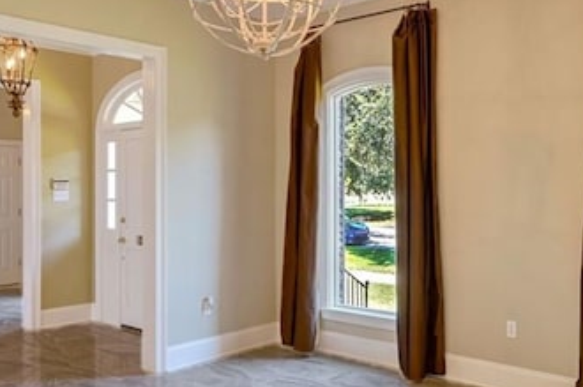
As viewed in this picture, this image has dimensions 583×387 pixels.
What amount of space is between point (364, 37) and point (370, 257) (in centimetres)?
190

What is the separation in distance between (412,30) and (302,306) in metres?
2.53

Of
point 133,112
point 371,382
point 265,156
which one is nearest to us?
point 371,382

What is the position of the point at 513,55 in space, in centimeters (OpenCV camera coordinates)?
(157, -98, 399)

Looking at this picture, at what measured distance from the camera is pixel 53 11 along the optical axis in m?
4.39

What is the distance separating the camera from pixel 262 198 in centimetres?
567

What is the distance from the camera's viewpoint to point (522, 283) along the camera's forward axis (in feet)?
13.0

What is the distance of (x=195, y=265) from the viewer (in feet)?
17.0

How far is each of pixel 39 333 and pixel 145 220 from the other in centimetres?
234

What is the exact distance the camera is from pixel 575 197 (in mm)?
3673

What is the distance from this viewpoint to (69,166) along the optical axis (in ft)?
22.7

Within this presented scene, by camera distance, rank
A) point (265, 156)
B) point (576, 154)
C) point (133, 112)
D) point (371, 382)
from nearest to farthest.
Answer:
point (576, 154)
point (371, 382)
point (265, 156)
point (133, 112)

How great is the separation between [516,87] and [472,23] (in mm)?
611

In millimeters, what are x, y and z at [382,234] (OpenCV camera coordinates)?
(795, 352, 5034)

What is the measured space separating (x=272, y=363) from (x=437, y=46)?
2942 mm

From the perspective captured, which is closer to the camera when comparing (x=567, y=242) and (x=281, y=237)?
(x=567, y=242)

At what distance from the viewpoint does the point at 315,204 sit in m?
5.23

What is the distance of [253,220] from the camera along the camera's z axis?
5.61 meters

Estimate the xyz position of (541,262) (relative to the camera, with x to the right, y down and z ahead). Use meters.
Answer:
(1.72, 0.48, 3.86)

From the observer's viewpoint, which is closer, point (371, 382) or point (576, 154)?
point (576, 154)

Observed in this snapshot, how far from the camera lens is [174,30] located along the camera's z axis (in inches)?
199

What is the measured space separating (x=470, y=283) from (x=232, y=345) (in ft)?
7.48

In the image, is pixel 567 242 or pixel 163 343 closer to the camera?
pixel 567 242
